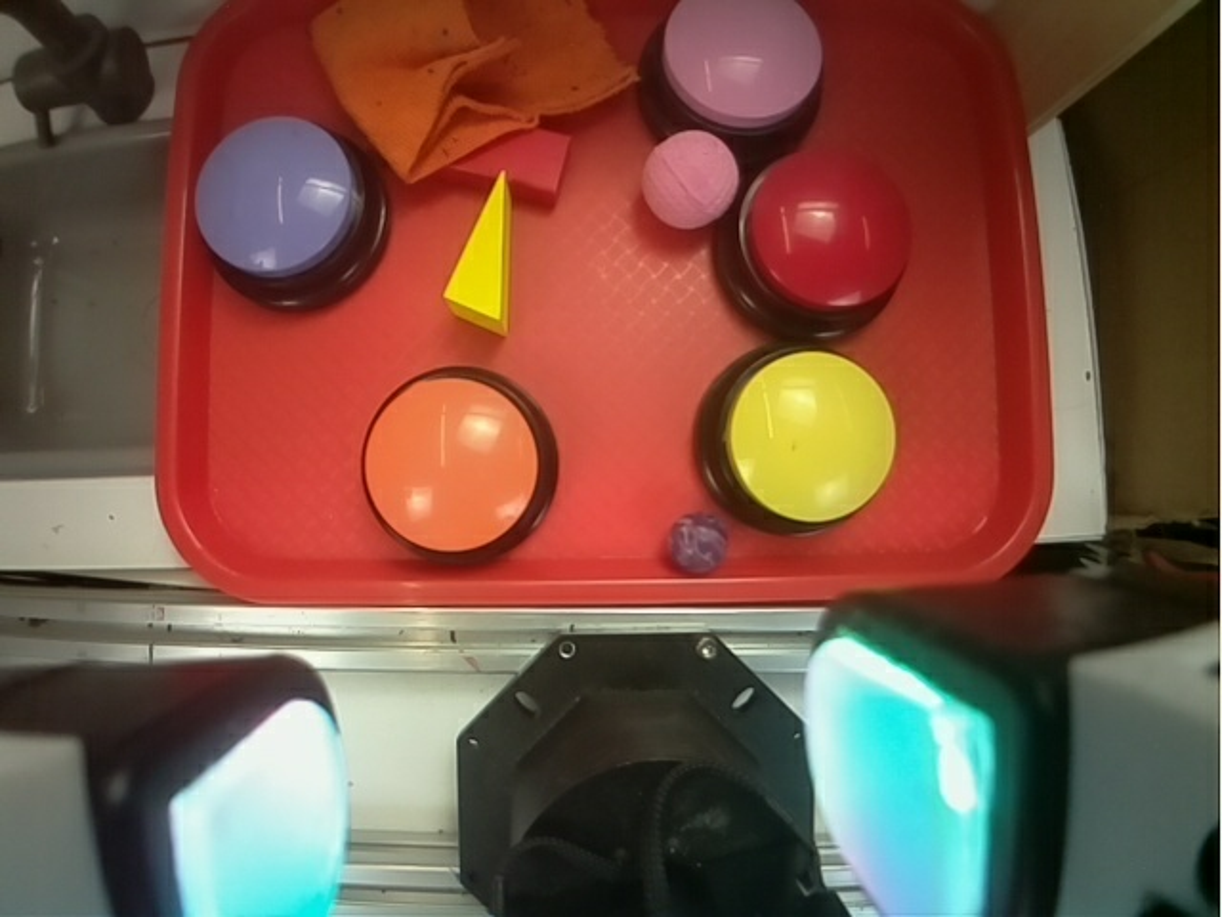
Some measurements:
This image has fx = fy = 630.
- Estimate, in the real 3D scene, the distance from the yellow button seen at <812, 421> to the tray seen at <625, 329>. Report lengths in mm. A rough figure will do. Say it as you would aloud.
- Ninety-three millimetres
- Let's figure out how wide the yellow button seen at <812, 421> is. Report lengths in mm. A rough figure will do. Say it as you would aloud.
- Seventy-three millimetres
